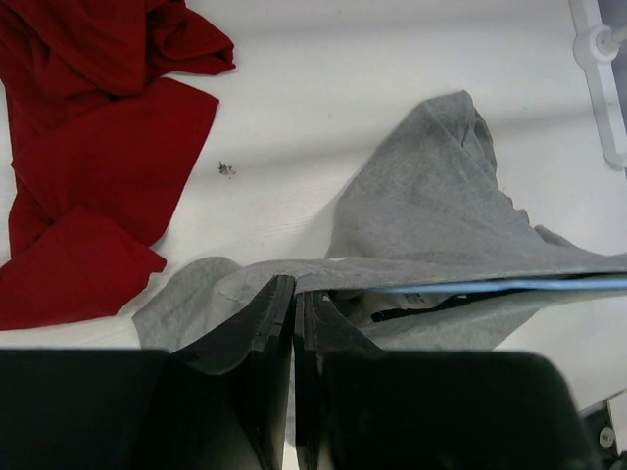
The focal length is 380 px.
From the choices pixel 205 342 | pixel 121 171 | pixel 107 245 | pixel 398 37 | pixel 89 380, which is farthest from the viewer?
pixel 398 37

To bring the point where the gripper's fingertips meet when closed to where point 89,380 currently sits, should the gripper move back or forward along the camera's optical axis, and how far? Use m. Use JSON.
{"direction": "back", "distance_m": 0.117}

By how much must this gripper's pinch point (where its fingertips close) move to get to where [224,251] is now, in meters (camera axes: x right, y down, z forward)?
(-0.087, -0.006, 0.268)

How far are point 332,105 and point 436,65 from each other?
16.4 centimetres

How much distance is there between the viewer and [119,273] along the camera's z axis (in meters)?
0.35

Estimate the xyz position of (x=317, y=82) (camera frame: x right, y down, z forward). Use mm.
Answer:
(10, -188, 454)

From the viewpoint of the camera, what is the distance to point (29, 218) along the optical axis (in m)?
0.34

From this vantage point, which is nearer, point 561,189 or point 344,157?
point 344,157

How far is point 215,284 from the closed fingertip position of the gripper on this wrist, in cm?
27.3

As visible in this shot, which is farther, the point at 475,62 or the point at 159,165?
the point at 475,62

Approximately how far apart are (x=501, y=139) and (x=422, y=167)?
0.512ft

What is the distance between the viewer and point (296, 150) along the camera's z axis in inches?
17.48

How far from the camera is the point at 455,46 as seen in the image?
514 mm

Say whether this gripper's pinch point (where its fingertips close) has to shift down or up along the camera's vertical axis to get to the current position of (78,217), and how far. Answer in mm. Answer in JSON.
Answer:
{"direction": "up", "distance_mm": 37}

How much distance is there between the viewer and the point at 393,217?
0.43m

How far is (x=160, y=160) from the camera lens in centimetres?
39.1

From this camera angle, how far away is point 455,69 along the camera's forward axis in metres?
0.51

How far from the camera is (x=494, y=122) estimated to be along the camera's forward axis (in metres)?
0.53

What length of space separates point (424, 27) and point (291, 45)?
19.0 cm

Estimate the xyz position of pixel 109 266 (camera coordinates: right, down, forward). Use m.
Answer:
(-0.181, 0.023, 0.344)

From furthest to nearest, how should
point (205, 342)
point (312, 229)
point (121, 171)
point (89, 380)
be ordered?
point (312, 229), point (121, 171), point (205, 342), point (89, 380)

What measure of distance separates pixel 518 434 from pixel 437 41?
1.885 feet

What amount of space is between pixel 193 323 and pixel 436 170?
329 mm

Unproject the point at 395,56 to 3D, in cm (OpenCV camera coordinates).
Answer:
(10.9, -23.6, 48.7)

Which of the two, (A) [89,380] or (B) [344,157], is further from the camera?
(B) [344,157]

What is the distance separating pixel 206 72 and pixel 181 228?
169 millimetres

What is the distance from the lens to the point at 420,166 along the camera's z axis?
46.6cm
